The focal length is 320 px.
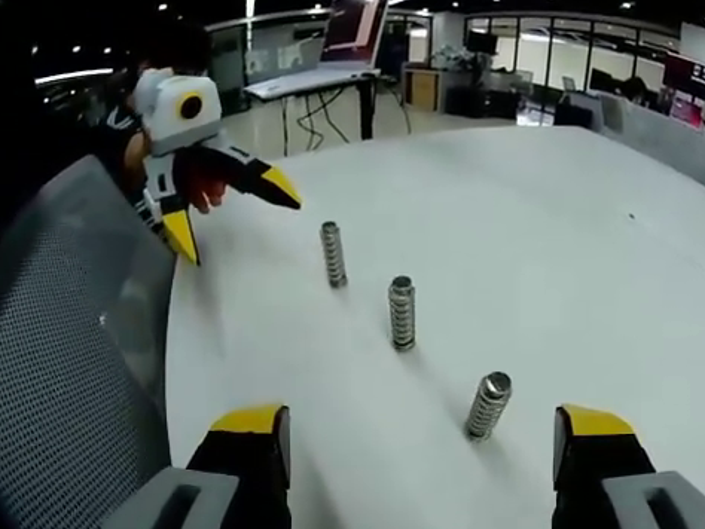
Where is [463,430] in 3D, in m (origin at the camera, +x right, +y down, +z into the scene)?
(0.060, 0.096, 0.155)

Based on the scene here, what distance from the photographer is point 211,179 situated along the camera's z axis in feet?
0.976

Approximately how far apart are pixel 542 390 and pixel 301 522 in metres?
0.167

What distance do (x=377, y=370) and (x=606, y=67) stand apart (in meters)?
5.716

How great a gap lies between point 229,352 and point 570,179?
1.856 feet

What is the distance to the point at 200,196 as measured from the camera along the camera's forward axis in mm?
304

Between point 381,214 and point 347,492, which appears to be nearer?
point 347,492

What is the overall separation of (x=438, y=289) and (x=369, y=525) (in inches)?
7.53

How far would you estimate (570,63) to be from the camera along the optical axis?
3460 mm

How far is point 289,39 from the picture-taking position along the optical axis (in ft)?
14.797

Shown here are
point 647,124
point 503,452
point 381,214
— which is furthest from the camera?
point 647,124

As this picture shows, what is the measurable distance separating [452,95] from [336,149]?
180.62 inches

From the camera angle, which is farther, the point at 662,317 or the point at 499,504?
the point at 662,317

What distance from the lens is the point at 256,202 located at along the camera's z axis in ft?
1.487

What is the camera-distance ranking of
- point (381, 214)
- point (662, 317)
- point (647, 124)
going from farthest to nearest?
point (647, 124) > point (381, 214) > point (662, 317)

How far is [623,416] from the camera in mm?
128

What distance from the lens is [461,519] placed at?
11.3 cm

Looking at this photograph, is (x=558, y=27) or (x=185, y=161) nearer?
(x=185, y=161)

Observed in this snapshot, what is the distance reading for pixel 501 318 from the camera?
0.220m

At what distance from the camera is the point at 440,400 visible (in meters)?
0.174

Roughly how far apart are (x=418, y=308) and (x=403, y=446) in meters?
0.114

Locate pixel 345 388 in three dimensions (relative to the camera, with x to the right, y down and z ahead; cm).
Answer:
(-0.6, 7.9, 19.2)

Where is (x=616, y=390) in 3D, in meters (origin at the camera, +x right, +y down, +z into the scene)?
(0.176, 0.087, 0.146)
